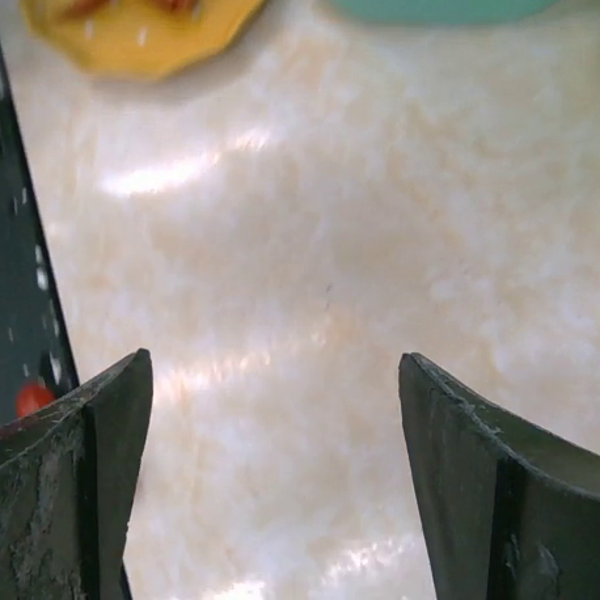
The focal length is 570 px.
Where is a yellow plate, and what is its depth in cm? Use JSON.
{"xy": [140, 42], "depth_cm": 40.0}
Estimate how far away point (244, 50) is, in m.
0.404
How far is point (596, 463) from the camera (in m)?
0.082
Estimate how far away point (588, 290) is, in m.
0.356
